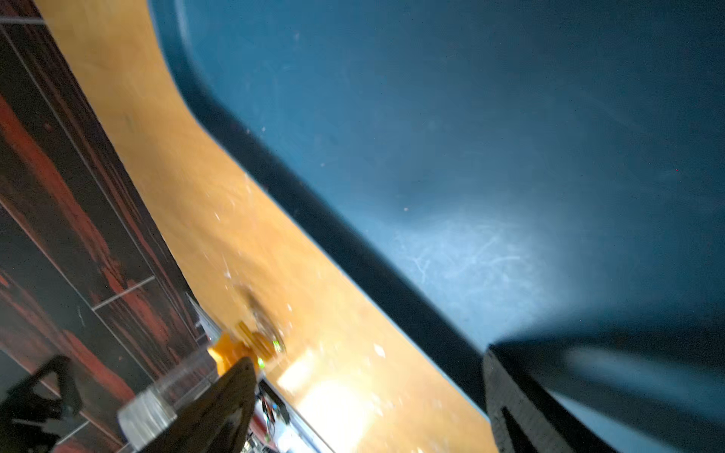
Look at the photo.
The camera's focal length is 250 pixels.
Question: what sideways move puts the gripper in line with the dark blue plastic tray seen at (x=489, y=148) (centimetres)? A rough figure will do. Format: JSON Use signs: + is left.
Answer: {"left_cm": -3}

